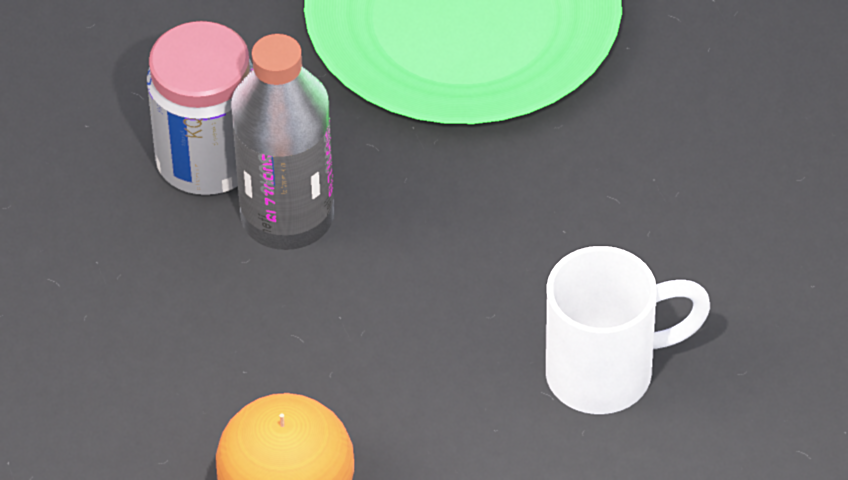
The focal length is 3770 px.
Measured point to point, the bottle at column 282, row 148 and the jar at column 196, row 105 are 0.07 m apart.
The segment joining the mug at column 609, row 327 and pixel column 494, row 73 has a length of 0.22 m.
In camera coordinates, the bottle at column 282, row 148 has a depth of 2.34 m.
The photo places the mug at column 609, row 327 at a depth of 2.37 m.
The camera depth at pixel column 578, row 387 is 2.32 m.
